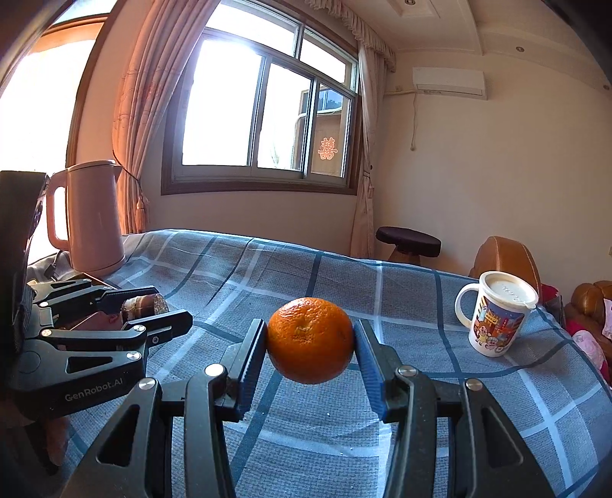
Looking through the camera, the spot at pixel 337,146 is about 2.1m away.
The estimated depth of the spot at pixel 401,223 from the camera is 2.4m.
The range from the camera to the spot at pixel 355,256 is 2.5m.
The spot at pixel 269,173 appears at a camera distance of 1.6m.
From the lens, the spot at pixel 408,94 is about 1.9m away.
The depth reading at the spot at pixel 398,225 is 2.4m.
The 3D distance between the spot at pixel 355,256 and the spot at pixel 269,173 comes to 1.3m.
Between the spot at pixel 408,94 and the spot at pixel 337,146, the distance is 1.1m.
